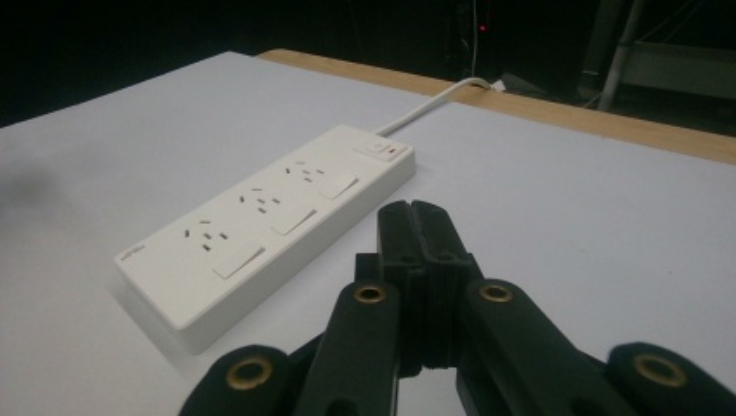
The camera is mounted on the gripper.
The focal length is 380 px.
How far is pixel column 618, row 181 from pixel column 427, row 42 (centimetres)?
154.4 centimetres
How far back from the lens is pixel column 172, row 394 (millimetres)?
192 millimetres
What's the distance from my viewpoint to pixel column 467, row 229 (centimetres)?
27.2 centimetres
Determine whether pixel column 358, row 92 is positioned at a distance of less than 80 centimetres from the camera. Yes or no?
yes
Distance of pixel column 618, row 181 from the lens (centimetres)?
30.4 centimetres
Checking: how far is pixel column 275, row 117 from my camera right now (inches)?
17.5 inches
